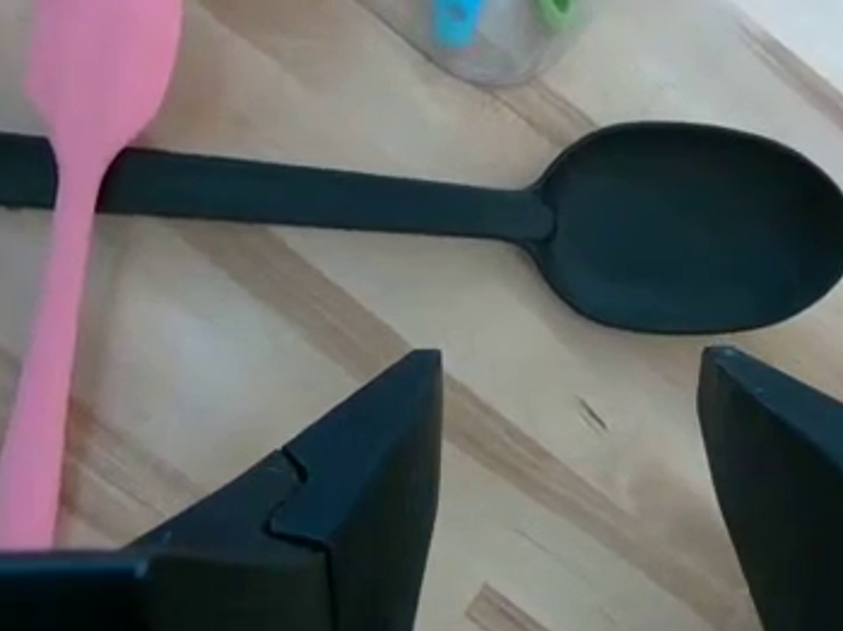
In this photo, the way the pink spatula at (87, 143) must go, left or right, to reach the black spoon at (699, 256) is right.
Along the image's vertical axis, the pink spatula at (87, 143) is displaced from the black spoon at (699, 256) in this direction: up.
